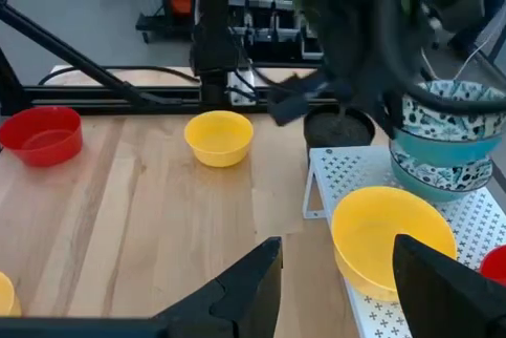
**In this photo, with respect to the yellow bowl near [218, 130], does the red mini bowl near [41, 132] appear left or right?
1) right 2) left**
2) left

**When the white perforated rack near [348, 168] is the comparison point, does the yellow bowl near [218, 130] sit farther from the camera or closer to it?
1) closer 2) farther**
2) farther

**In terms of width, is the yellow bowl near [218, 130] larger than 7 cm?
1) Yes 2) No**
1) Yes

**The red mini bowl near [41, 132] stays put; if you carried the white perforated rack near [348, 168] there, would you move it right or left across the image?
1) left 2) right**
1) left

